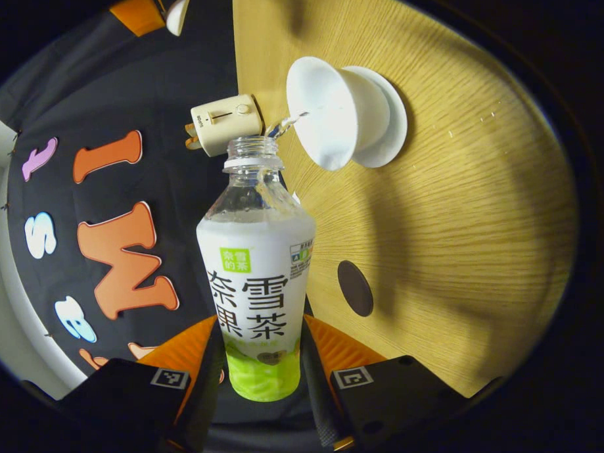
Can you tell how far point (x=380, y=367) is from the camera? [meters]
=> 0.07m
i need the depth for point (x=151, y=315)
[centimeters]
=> 44cm
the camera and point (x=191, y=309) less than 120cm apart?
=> yes
